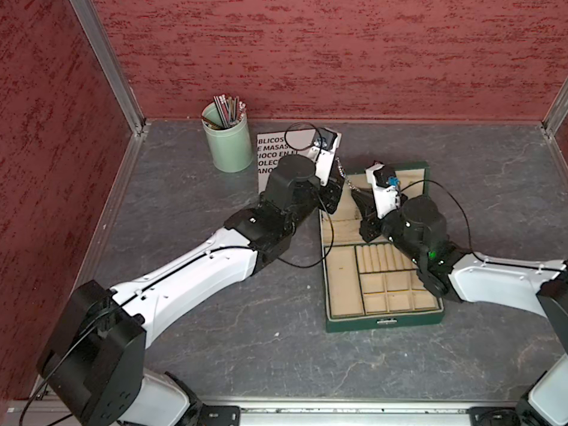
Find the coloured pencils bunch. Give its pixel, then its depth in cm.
(229, 111), 106.3 cm
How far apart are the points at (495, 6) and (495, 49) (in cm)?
12.5
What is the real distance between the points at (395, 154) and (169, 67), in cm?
63.9
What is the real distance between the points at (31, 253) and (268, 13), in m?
0.69
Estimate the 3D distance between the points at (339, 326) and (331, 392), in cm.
11.6
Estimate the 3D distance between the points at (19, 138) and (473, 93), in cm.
105.9
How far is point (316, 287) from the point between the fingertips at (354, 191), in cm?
22.7
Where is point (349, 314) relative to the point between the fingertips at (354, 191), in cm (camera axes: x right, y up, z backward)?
-1.2, -23.4, 4.2
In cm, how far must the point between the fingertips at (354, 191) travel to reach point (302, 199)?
26.0
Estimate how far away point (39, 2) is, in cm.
85.0
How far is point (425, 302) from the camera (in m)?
0.85
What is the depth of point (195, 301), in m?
0.52
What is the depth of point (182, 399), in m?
0.63
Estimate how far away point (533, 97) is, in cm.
120.5
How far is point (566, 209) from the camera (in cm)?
106.1
